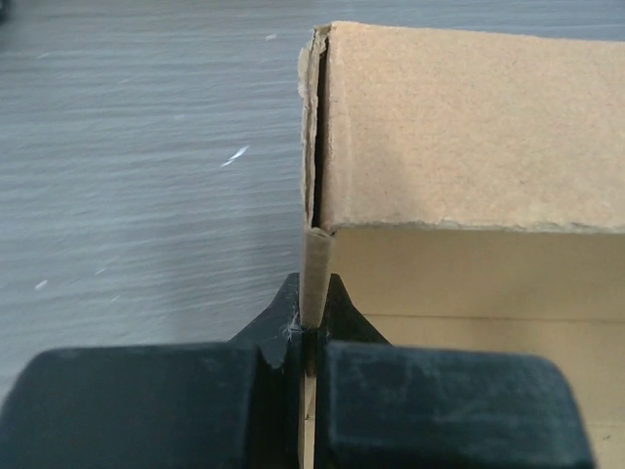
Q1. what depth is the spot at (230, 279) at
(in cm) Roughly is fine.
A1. approx. 27 cm

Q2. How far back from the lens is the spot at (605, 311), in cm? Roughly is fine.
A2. approx. 23 cm

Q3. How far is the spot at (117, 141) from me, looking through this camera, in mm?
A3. approx. 288 mm

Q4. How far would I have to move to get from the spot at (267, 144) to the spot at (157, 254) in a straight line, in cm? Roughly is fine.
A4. approx. 12 cm

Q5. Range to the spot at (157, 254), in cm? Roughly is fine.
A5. approx. 27 cm

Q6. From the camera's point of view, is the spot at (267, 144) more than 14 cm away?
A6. yes

